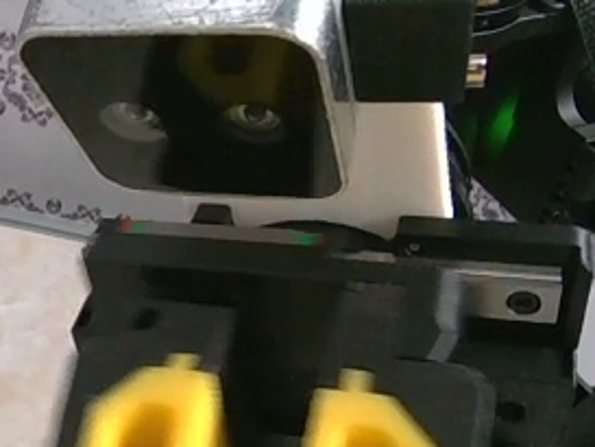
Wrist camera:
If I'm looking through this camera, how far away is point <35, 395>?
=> Approximately 49.2 cm.
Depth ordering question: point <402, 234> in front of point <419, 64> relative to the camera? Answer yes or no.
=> No
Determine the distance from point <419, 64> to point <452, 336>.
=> 4.8 cm or so.
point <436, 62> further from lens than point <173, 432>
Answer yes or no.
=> No
